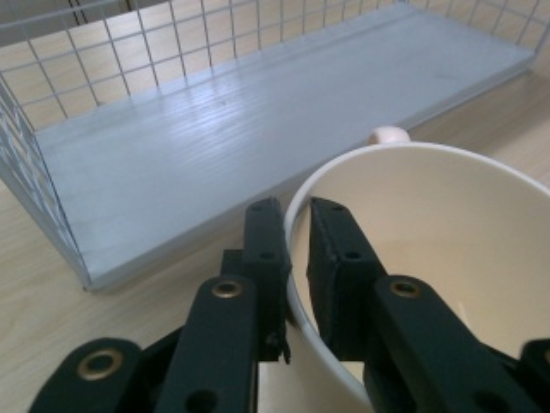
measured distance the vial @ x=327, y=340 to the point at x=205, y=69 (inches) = No vial in view.
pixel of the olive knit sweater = Not found.
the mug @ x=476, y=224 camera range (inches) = 6.7
